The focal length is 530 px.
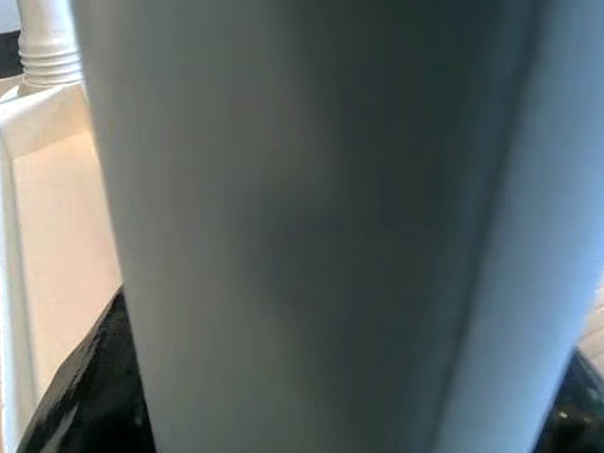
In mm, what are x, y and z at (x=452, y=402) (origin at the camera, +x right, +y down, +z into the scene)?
(15, 18, 56)

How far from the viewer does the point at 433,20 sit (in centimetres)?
3.9

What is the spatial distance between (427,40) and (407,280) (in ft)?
0.068

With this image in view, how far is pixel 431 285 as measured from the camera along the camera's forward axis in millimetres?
49

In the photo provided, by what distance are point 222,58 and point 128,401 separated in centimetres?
4.1

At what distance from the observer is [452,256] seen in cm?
4.8

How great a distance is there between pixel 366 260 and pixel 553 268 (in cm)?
2.2

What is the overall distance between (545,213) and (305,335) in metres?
0.025

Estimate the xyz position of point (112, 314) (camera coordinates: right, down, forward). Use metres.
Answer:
(-0.026, 0.012, 0.071)

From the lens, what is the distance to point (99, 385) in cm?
6.2

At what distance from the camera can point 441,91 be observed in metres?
0.041

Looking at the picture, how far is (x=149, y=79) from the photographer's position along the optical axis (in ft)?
0.151

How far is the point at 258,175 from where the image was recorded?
0.045 meters

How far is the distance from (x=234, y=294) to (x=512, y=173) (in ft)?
0.090

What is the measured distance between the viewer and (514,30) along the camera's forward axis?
41mm

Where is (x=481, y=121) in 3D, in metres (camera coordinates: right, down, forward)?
(0.014, -0.008, 0.043)

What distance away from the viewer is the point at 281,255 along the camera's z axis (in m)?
0.048
